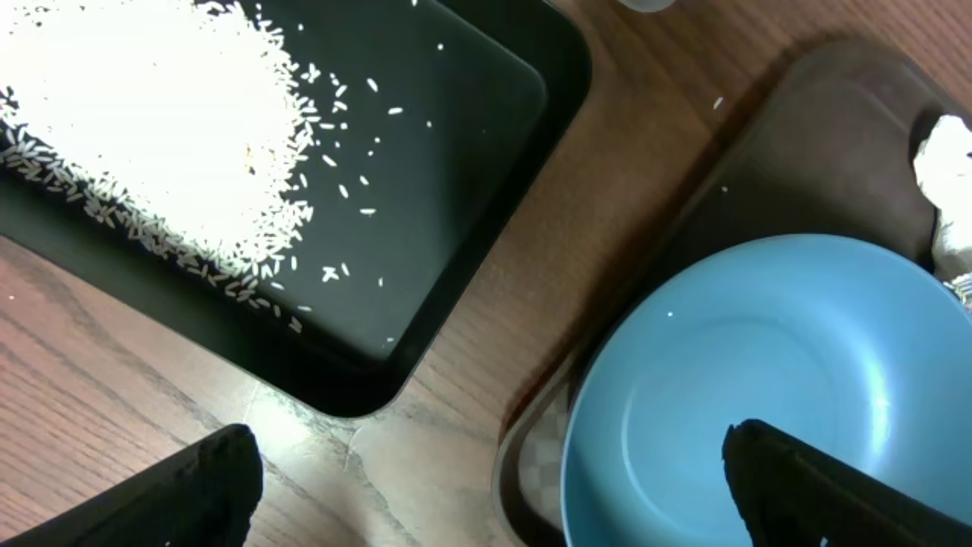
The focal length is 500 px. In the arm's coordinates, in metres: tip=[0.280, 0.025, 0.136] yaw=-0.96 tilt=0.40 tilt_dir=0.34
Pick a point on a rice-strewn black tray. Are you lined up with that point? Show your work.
Rice-strewn black tray: at (497, 84)
Going straight down, the gripper lands at: (454, 323)
Error right in the image ≈ 0.019 m
Error up in the image ≈ 0.112 m
Image right, in the arm's axes = (cos(yaw), sin(yaw)) = (cos(-0.96), sin(-0.96)) = (0.574, -0.819)
Image up, in the arm's axes = (-sin(yaw), cos(yaw)) = (0.819, 0.574)
Move = error right · image right + error up · image up = 0.019 · (0.574, -0.819) + 0.112 · (0.819, 0.574) = (0.103, 0.049) m
Goal = tip + move = (0.280, 0.025) + (0.103, 0.049) = (0.383, 0.074) m
Distance to move = √(0.103² + 0.049²) = 0.114 m
Lined up (within 0.02 m)? 0.114 ≥ 0.02, so no
